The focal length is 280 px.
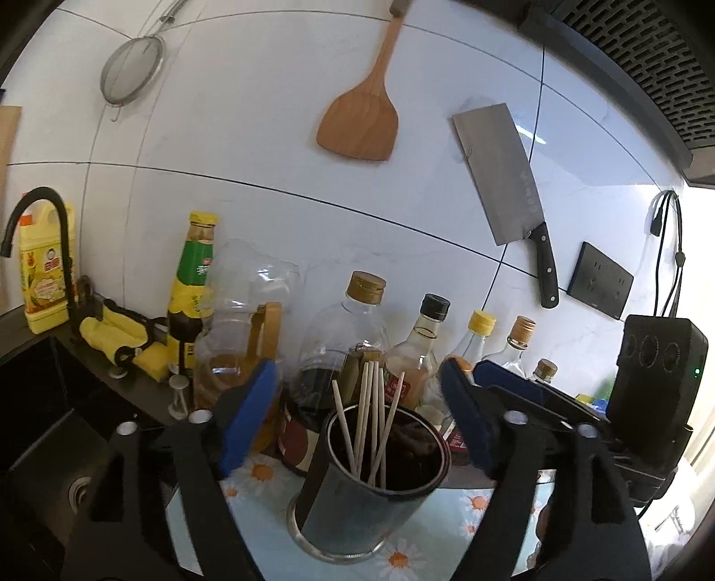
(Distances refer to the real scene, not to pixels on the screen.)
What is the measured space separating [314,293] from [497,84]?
15.65 inches

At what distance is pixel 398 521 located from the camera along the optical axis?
0.518 feet

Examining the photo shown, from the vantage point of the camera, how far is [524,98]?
0.267 meters

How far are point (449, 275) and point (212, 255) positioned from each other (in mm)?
311

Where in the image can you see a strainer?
(132, 72)

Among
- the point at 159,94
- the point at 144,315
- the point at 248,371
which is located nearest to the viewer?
the point at 248,371

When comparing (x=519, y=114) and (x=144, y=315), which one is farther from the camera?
(x=144, y=315)

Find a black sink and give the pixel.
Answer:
(49, 447)

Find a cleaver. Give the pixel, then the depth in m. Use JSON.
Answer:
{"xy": [505, 179], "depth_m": 0.295}

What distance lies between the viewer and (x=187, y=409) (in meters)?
0.281

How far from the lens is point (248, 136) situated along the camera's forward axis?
30.9 cm

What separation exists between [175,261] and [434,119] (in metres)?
0.425

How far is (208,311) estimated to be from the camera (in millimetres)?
319

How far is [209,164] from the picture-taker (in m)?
0.322

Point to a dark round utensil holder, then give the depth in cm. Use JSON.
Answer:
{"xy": [371, 492], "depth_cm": 14.3}

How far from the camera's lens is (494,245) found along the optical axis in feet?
1.083

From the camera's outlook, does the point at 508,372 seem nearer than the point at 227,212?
Yes

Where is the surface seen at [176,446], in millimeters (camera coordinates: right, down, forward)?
(-57, 50, 63)

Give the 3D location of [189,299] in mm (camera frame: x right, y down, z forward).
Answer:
(-211, 11, 302)

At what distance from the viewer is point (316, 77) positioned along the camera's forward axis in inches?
11.11

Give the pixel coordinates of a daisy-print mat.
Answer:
(429, 532)

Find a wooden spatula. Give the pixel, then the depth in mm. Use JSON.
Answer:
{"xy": [362, 121], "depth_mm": 292}

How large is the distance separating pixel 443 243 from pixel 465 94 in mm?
212
